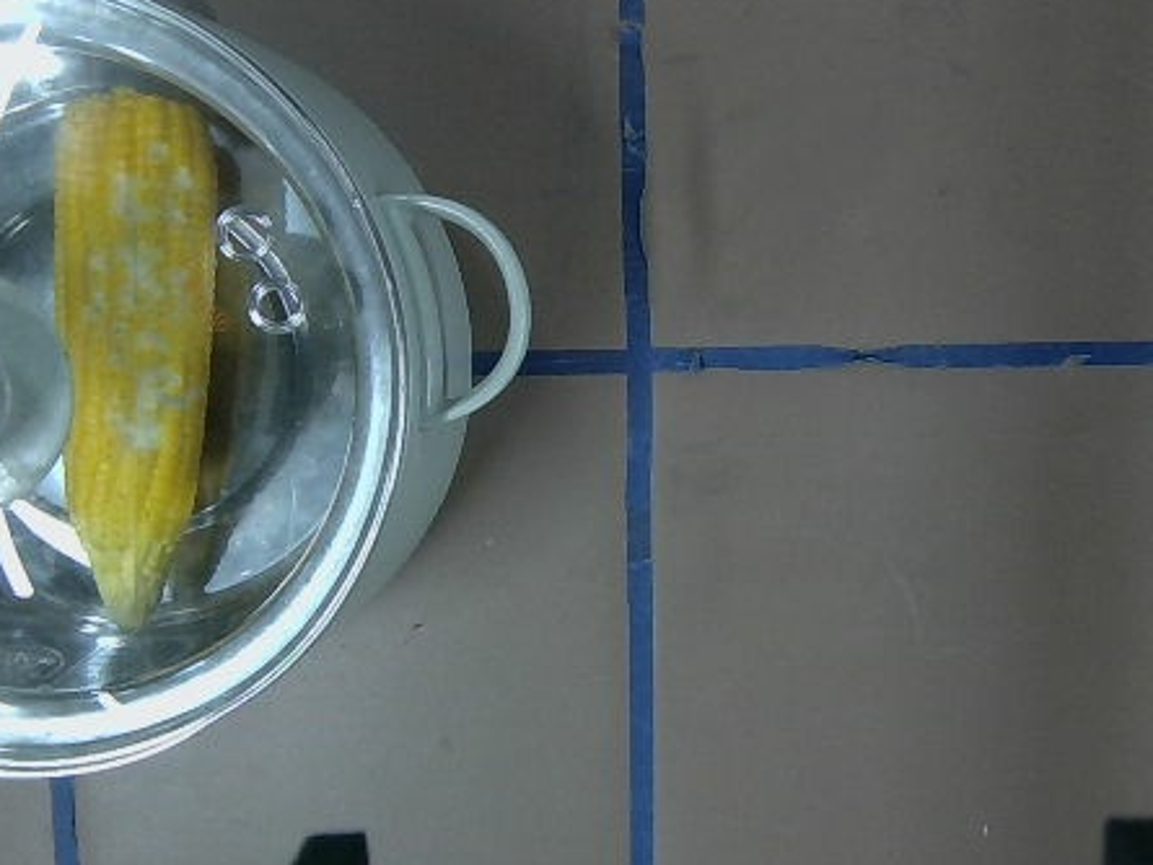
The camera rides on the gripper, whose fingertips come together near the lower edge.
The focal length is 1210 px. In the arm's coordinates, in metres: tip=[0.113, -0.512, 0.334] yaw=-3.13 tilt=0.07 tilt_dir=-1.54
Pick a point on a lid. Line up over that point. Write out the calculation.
Lid: at (107, 350)
Spot straight below the gripper: (674, 526)
Gap right in the picture ≈ -0.185 m
Gap up in the picture ≈ 0.074 m
Picture right, in the arm's axes = (cos(yaw), sin(yaw)) = (cos(-3.13), sin(-3.13)) = (-1.000, -0.012)
Picture up, in the arm's axes = (-sin(yaw), cos(yaw)) = (0.012, -1.000)
Move = gap right * picture right + gap up * picture up = -0.185 * (-1.000, -0.012) + 0.074 * (0.012, -1.000) = (0.186, -0.072) m
New position = tip + move = (0.113, -0.512) + (0.186, -0.072) = (0.299, -0.584) m
Length of the move = sqrt(0.186^2 + (-0.072)^2) = 0.199 m
Lined up before moving (within 0.02 m)? 0.199 >= 0.02, so no
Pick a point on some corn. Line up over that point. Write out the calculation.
Corn: at (136, 156)
Spot straight below the gripper: (674, 526)
Gap right in the picture ≈ -0.172 m
Gap up in the picture ≈ 0.136 m
Picture right, in the arm's axes = (cos(yaw), sin(yaw)) = (cos(-3.13), sin(-3.13)) = (-1.000, -0.012)
Picture up, in the arm's axes = (-sin(yaw), cos(yaw)) = (0.012, -1.000)
Move = gap right * picture right + gap up * picture up = -0.172 * (-1.000, -0.012) + 0.136 * (0.012, -1.000) = (0.174, -0.134) m
New position = tip + move = (0.113, -0.512) + (0.174, -0.134) = (0.287, -0.646) m
Length of the move = sqrt(0.174^2 + (-0.134)^2) = 0.220 m
Lined up before moving (within 0.02 m)? 0.220 >= 0.02, so no
